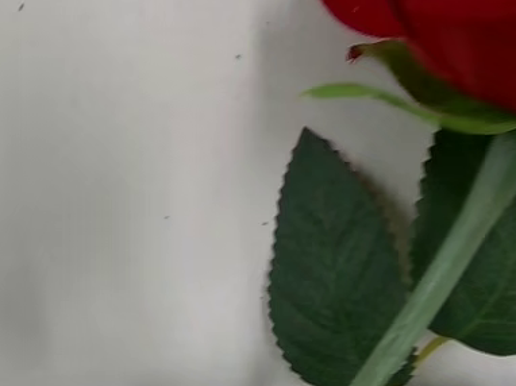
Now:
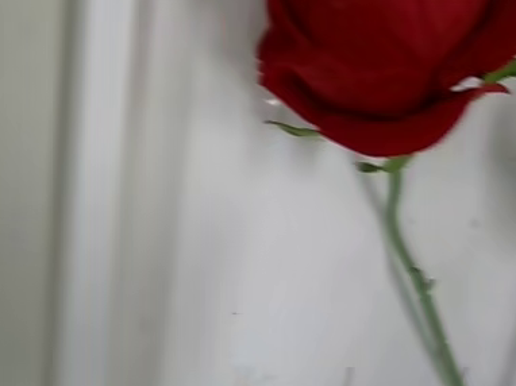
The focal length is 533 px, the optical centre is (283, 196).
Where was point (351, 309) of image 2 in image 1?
out of view
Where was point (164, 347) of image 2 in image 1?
out of view
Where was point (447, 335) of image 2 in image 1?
out of view
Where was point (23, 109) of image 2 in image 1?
out of view
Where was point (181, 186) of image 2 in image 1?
out of view
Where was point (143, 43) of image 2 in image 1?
out of view
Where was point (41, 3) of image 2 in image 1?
out of view
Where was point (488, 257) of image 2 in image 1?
out of view
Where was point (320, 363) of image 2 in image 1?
out of view
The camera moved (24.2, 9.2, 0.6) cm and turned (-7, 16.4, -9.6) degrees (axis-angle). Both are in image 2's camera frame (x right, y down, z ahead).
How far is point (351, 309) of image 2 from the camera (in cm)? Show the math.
Match in image 1: out of view, so can't triangulate
Estimated depth ≈ 22.9 cm
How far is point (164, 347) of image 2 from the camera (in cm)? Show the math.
Match in image 1: out of view, so can't triangulate
Estimated depth ≈ 21.5 cm
